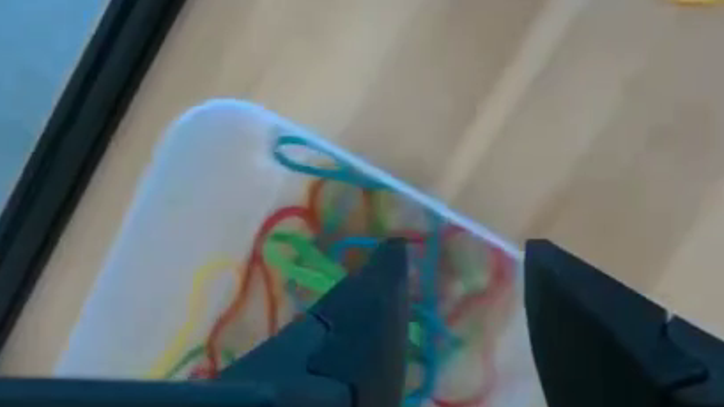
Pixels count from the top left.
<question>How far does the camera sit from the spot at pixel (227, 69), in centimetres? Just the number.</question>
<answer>25.8</answer>
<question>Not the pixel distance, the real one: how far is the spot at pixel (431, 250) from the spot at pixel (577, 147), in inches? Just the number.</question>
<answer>2.9</answer>
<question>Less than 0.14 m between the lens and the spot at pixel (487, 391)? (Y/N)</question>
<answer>N</answer>
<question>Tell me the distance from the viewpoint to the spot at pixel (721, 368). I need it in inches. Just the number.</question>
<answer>2.3</answer>
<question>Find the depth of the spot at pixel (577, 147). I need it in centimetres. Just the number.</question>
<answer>22.2</answer>
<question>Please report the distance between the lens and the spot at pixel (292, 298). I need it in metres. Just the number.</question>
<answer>0.256</answer>
